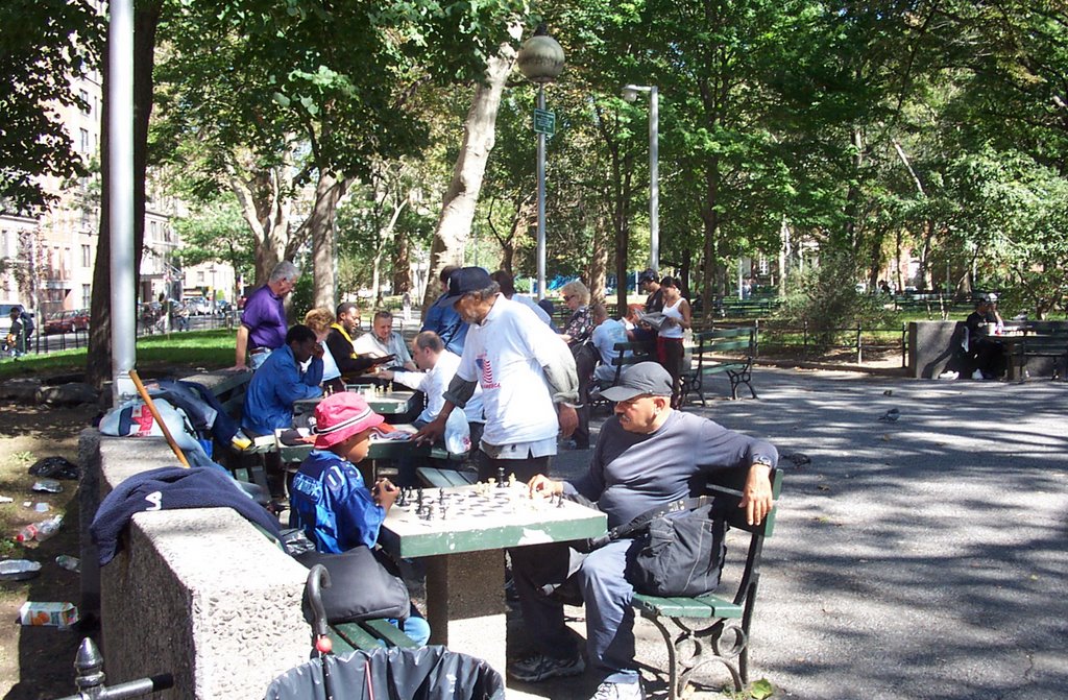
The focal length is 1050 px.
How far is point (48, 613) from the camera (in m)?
5.691
